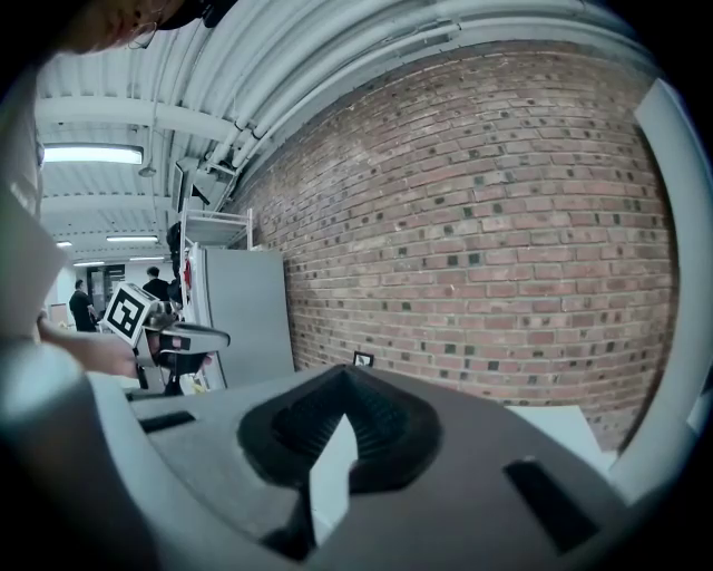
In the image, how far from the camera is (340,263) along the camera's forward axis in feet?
2.924

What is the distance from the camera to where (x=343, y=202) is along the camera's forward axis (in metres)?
0.842

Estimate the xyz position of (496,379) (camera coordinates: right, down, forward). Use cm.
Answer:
(57.3, 37.3, 48.8)

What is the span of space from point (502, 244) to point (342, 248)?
27.92 inches

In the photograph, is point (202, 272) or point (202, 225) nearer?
point (202, 272)

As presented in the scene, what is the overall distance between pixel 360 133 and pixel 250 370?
149.8 cm

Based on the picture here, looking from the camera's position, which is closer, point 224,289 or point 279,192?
point 224,289

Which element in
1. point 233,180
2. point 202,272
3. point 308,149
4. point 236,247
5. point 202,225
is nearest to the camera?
point 202,272

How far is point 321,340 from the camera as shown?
102.4 cm

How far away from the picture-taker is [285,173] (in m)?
1.128

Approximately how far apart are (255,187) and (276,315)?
1.324 meters

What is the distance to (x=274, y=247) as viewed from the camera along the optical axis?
1259 millimetres

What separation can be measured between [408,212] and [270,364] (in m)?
1.162

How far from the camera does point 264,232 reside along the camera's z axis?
1.345 m

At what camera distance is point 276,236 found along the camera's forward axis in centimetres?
123.1

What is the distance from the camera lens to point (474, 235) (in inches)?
20.63

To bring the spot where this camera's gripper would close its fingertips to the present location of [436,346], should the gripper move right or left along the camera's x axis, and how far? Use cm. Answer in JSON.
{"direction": "right", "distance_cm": 36.3}

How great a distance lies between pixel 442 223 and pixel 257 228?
150.3 cm

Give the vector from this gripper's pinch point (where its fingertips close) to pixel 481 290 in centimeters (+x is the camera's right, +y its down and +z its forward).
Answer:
(48.6, -3.2, 41.8)

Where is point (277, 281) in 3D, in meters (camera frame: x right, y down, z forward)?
(-0.472, -0.021, 1.053)

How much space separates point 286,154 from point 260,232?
708mm

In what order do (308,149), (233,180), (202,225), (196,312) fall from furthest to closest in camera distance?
1. (233,180)
2. (202,225)
3. (308,149)
4. (196,312)

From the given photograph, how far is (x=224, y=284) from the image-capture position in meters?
0.776

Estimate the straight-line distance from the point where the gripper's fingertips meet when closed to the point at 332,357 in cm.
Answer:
96.2

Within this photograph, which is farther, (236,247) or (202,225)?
(236,247)

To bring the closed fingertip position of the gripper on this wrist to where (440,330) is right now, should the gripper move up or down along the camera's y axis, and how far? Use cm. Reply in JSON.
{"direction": "down", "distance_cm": 13.2}

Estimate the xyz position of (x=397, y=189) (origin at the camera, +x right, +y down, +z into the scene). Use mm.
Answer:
(206, -422, 672)
